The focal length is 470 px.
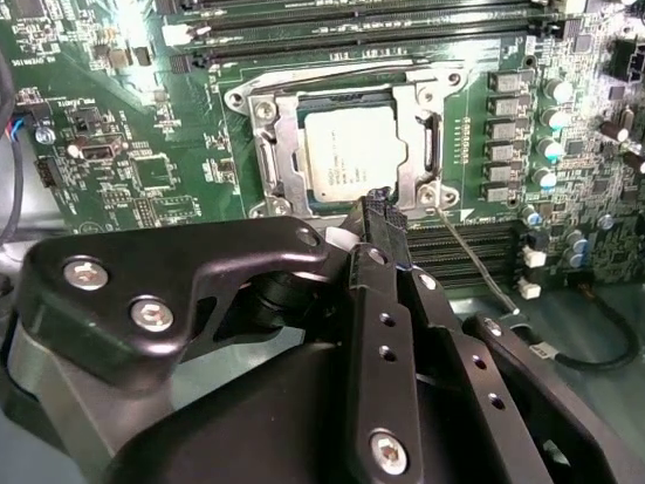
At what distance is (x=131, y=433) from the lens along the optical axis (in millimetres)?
65

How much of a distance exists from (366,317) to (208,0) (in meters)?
0.15

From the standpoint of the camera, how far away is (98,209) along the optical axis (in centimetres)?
22.9

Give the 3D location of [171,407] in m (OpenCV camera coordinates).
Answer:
(-0.023, 0.025, 0.072)

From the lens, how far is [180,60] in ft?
0.58

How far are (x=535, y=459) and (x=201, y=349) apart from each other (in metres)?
0.07

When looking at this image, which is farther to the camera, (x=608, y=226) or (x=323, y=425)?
(x=608, y=226)

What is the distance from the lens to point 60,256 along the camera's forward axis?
0.241 ft

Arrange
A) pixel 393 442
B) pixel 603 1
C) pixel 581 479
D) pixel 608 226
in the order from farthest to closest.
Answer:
1. pixel 608 226
2. pixel 603 1
3. pixel 581 479
4. pixel 393 442

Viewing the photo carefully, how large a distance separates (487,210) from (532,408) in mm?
141

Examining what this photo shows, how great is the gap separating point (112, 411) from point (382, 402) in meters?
0.04

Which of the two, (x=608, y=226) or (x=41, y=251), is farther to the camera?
(x=608, y=226)

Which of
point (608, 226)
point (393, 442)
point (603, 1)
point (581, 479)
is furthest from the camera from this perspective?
point (608, 226)

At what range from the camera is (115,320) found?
0.07 m

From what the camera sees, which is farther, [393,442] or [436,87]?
[436,87]

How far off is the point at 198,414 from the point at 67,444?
2.1 cm

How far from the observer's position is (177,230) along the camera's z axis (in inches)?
3.70

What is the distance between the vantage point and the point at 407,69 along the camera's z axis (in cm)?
19.4

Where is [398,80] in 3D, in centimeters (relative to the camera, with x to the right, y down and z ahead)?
(3.2, -6.9, 19.7)

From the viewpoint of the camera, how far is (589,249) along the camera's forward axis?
0.24m

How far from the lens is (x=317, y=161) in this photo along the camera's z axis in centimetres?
20.7

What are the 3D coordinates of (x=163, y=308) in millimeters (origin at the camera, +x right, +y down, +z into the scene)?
(-25, 11, 74)

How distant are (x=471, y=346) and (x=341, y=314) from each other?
30mm
